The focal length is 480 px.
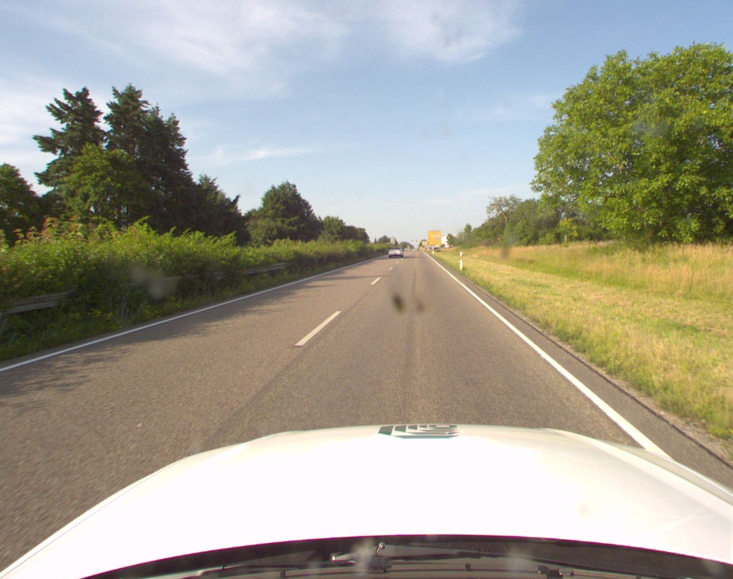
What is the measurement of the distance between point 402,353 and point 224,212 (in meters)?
64.1

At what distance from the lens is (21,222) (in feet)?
111

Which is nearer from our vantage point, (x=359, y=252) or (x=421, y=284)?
(x=421, y=284)

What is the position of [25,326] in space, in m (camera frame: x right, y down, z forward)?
(-5.55, 0.56, 8.58)

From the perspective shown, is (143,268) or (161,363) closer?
(161,363)

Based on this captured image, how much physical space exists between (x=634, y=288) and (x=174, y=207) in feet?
165

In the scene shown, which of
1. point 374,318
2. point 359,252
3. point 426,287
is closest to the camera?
point 374,318

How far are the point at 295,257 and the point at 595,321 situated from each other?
19.7 metres

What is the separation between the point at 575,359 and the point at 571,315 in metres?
3.78

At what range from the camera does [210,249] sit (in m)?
15.9

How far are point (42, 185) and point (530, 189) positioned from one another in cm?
4026

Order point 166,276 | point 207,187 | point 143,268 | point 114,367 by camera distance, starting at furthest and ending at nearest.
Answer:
1. point 207,187
2. point 166,276
3. point 143,268
4. point 114,367

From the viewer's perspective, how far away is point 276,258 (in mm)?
23892

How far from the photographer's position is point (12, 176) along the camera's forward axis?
33444 mm

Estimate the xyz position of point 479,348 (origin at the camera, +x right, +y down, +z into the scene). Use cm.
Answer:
(172, 86, 716)

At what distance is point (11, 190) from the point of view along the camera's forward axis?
33.6 metres

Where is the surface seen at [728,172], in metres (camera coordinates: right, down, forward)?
(18.48, -5.85, 22.33)

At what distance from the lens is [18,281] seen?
834 centimetres

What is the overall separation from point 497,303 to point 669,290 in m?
5.08

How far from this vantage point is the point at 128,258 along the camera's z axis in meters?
12.2

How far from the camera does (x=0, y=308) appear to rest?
7848mm

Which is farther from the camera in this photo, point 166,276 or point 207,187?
point 207,187

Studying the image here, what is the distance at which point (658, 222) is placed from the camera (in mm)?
21799
